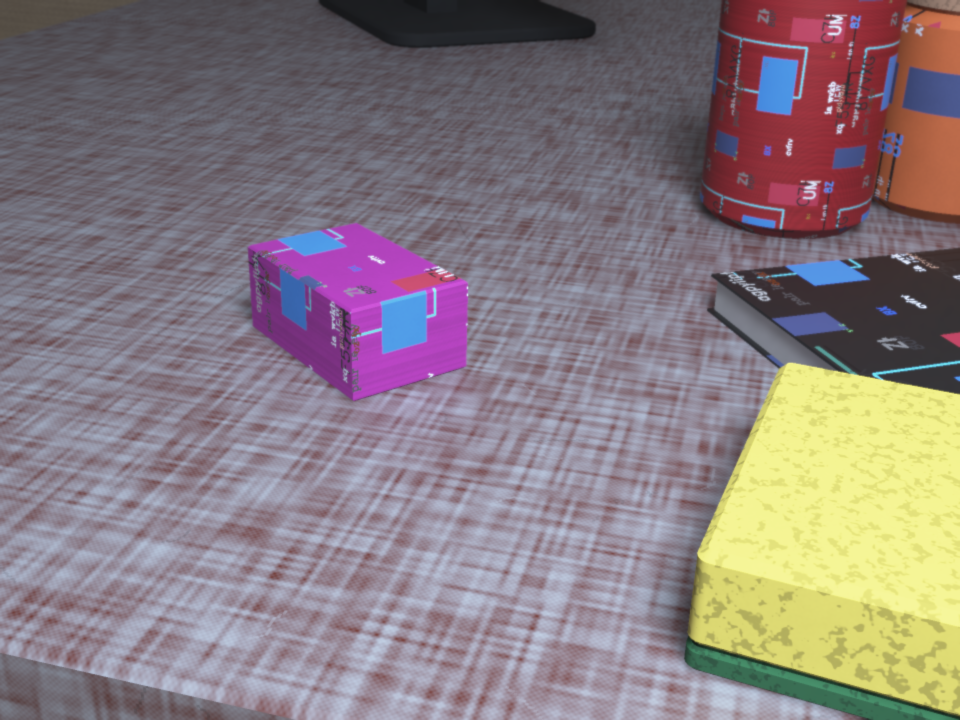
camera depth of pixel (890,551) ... 23 cm.
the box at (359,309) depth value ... 34 cm.
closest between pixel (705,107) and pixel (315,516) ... Pixel (315,516).
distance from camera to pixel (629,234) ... 49 cm.
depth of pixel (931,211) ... 51 cm.
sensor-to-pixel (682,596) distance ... 27 cm.
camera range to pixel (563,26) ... 87 cm.
